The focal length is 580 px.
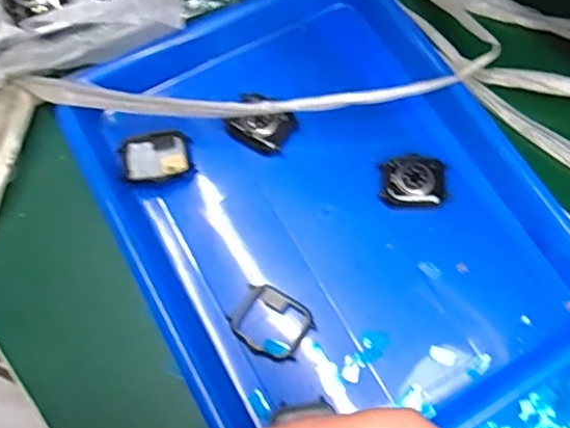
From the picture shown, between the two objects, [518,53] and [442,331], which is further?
[518,53]

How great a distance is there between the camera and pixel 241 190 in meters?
0.41

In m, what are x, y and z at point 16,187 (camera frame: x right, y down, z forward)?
(-0.178, -0.017, 0.422)

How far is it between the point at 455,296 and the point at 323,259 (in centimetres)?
9.0

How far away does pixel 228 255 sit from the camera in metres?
0.39

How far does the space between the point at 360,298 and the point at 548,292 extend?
122mm

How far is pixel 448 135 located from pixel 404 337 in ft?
0.48

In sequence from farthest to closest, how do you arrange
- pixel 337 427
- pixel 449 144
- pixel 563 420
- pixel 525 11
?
pixel 525 11 → pixel 449 144 → pixel 563 420 → pixel 337 427

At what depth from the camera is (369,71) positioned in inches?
18.21

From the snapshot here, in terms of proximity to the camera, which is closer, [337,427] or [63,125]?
[337,427]

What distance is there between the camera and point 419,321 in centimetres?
35.9

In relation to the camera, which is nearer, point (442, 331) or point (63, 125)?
point (442, 331)

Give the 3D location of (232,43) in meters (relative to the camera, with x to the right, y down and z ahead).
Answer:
(-0.037, -0.127, 0.447)

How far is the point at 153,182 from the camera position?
0.41 metres

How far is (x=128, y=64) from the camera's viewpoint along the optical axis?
0.43 metres

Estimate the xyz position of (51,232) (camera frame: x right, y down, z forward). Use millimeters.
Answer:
(-153, 13, 416)

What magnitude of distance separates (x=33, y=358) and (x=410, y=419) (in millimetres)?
258

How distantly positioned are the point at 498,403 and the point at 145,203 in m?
0.26

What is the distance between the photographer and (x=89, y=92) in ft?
1.35

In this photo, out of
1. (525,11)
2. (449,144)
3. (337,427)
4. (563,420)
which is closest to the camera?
(337,427)

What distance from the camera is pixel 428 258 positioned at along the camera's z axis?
0.38 meters

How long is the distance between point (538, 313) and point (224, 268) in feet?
0.67

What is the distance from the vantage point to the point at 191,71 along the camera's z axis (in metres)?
0.45
